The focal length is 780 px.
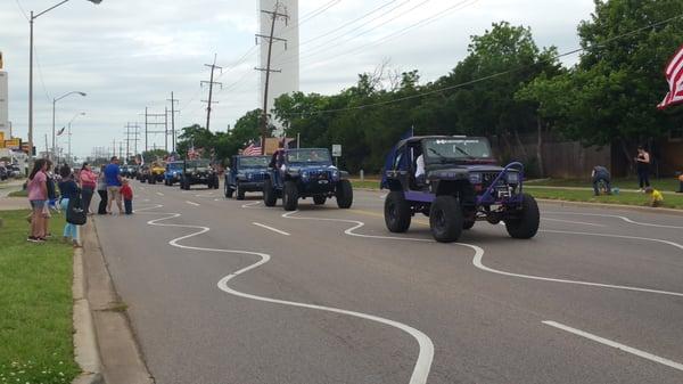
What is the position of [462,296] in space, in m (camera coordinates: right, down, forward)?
(1.41, 1.22, 9.05)

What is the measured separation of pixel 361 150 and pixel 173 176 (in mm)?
16232

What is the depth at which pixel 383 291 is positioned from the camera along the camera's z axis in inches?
376

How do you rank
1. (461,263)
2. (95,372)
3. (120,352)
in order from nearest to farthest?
(95,372) → (120,352) → (461,263)

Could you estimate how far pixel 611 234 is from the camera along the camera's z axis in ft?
52.1

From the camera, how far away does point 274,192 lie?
2748 cm

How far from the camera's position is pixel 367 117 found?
200 feet

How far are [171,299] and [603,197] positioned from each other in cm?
1981

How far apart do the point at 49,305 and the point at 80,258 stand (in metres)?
4.88

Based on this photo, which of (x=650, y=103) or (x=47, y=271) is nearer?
(x=47, y=271)

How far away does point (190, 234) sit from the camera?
1747 cm

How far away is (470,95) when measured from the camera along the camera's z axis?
4578 cm

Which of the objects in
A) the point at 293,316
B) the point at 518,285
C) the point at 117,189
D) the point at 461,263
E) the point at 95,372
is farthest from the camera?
the point at 117,189

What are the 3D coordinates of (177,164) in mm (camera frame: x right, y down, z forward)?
(-12417, -2062, 58594)

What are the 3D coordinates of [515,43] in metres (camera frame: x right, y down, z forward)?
(10.97, -9.35, 49.06)

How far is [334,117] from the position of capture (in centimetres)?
7506

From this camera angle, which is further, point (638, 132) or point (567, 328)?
point (638, 132)

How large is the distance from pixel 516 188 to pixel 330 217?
817 cm

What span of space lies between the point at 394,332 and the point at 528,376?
1.76 meters

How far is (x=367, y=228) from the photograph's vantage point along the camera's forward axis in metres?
18.0

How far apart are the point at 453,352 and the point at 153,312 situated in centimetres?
364

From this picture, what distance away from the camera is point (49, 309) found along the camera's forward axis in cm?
793

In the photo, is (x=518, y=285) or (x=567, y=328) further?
(x=518, y=285)
